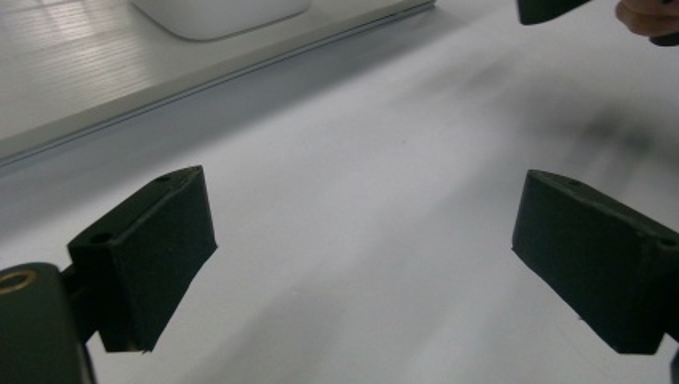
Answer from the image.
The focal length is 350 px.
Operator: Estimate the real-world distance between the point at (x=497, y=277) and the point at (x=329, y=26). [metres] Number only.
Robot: 0.21
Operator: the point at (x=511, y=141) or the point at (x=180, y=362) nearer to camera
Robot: point at (x=180, y=362)
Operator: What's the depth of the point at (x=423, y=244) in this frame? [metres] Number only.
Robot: 0.17
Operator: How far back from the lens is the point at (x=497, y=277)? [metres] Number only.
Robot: 0.16
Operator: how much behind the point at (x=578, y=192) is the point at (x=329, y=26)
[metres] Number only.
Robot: 0.18
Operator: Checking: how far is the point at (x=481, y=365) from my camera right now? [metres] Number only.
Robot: 0.13
